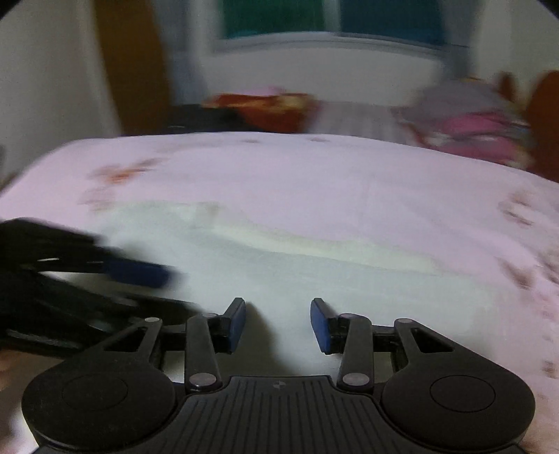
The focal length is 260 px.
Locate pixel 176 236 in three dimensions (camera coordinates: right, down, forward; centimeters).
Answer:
(-10.2, -0.6, 24.4)

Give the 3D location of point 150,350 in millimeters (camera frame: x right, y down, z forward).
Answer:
(-39, 32, 67)

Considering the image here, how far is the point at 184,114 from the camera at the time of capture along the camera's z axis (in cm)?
99.3

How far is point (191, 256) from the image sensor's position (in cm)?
22.4

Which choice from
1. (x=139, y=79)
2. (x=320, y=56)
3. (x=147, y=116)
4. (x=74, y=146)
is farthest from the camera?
(x=147, y=116)

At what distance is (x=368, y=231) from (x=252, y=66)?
5.693ft

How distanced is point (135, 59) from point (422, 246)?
235.5 cm

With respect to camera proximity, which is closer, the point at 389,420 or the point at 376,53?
the point at 389,420

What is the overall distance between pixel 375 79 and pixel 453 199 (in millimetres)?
1515

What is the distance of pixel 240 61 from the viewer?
57.31 inches

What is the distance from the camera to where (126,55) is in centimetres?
145.6

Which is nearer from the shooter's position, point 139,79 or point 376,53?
point 376,53

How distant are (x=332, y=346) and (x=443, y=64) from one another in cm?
179.4

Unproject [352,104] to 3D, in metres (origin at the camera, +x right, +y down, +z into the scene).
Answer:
(0.454, -0.867, 1.429)

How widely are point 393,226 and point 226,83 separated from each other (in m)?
1.814

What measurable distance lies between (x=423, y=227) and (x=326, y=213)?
0.100m

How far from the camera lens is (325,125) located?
1.176 m

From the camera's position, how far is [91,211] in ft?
0.983

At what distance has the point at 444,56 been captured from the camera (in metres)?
1.039

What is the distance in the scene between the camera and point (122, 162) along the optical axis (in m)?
0.401

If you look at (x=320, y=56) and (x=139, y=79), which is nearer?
(x=320, y=56)

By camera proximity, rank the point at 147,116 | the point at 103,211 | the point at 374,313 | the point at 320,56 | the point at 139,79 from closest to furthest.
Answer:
1. the point at 374,313
2. the point at 103,211
3. the point at 320,56
4. the point at 139,79
5. the point at 147,116

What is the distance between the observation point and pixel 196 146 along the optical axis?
1.334ft
